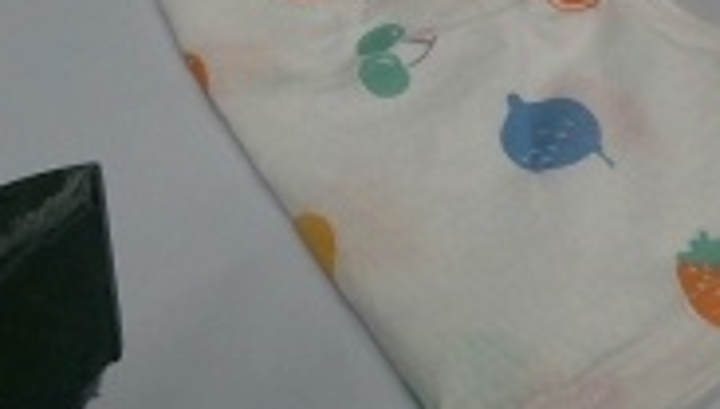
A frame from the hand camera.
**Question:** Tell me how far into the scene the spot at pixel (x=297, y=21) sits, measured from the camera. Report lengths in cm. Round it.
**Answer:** 25

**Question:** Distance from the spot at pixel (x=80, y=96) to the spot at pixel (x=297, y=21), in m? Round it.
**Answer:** 0.06

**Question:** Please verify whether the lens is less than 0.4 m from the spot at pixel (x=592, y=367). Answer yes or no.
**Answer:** yes

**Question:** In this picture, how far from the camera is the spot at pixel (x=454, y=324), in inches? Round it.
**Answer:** 7

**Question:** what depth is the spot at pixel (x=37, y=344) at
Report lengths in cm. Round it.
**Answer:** 8

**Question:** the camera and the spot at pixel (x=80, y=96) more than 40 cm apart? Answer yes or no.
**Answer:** no

